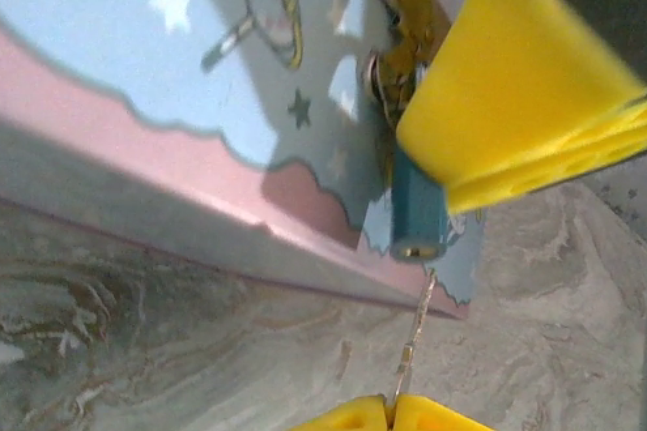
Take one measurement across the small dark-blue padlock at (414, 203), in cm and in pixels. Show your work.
Real span: about 1.0 cm
Edge pixels: (392, 203), (446, 203)
Span in the image = 446 - 392 = 54 px
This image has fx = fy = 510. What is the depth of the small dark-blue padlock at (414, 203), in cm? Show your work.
Depth = focal length * real span / span in the image = 510 * 1.0 / 54 = 9.4 cm
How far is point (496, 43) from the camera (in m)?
0.082
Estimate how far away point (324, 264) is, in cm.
9.9
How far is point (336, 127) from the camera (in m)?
0.099
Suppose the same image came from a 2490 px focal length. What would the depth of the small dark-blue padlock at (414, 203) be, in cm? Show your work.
Depth = focal length * real span / span in the image = 2490 * 1.0 / 54 = 46.1 cm
